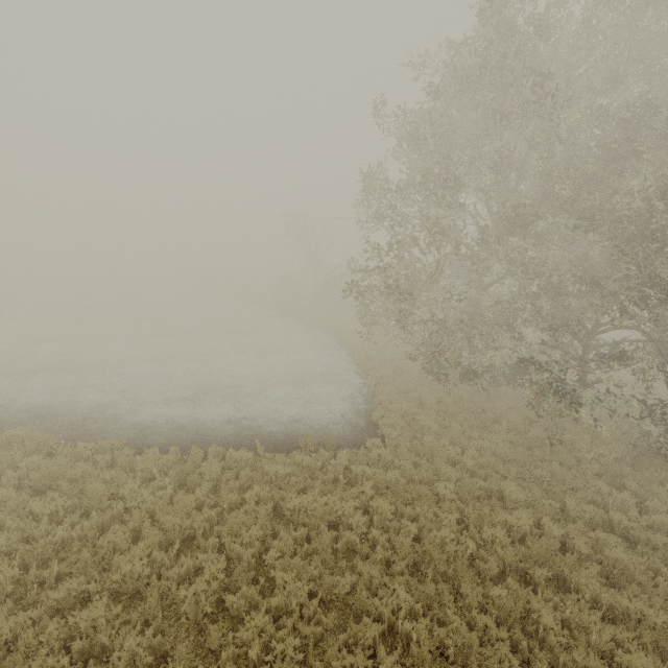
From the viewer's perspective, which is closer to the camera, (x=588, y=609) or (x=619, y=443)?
(x=588, y=609)

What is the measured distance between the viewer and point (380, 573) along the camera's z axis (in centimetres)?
625

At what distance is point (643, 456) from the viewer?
37.6 feet

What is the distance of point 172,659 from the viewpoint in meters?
4.88

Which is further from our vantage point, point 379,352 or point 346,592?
point 379,352

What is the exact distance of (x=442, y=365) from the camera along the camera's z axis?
1311 cm

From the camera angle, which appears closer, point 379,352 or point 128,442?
point 128,442

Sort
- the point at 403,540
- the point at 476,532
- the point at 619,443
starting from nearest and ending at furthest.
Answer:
the point at 403,540 < the point at 476,532 < the point at 619,443

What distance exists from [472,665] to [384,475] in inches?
165

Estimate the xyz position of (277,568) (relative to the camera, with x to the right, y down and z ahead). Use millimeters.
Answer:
(-1067, 4396, 6266)

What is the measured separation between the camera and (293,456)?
9617 millimetres

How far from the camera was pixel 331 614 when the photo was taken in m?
5.66

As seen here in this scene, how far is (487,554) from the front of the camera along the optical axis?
7047mm

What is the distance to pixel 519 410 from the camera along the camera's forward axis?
15109 mm

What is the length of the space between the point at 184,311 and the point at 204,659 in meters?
31.0

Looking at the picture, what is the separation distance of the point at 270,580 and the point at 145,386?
10.8 m

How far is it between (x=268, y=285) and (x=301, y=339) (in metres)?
32.3

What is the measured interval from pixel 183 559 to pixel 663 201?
1423 cm

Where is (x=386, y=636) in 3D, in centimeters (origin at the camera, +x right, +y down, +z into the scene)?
(87, 498, 550)

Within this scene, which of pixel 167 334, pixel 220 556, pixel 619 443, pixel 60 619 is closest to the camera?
pixel 60 619

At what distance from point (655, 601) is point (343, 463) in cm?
660

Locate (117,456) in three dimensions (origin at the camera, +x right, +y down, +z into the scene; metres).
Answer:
(-5.74, 3.25, 8.86)

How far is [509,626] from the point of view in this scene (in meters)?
5.68
